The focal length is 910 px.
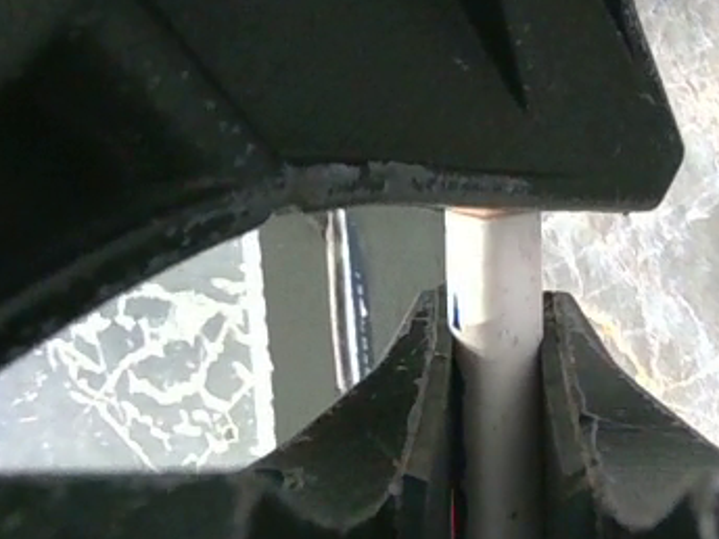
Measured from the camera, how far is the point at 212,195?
0.06 metres

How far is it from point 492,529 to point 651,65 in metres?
0.07

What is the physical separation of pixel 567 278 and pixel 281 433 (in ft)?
0.49

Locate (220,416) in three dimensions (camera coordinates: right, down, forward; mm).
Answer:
(-56, 61, 399)

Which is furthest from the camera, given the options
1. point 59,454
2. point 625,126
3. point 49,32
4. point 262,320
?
point 59,454

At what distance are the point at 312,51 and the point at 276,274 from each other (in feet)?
0.98

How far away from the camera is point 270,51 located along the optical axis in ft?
0.22

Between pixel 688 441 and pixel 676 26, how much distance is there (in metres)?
0.18

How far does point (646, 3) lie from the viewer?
241mm

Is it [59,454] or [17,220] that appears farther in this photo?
[59,454]

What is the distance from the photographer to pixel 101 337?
47.8cm

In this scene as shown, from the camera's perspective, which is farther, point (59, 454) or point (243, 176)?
point (59, 454)

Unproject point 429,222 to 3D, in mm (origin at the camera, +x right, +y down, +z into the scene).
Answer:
(25, -16, 307)

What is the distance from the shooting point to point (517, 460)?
0.12 meters

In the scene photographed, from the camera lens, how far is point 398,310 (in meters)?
0.32

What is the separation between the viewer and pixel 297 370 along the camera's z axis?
1.179 feet

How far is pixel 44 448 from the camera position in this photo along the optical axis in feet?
1.73

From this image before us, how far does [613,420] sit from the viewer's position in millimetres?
90

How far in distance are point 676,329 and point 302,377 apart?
16.2 centimetres

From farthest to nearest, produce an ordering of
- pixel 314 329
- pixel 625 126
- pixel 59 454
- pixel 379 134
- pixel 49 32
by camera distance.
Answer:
pixel 59 454
pixel 314 329
pixel 625 126
pixel 379 134
pixel 49 32

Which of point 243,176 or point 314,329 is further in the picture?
point 314,329

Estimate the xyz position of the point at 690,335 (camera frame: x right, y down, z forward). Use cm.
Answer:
(9.0, 1.8, 23.5)

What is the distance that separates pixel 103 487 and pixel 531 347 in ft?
0.28
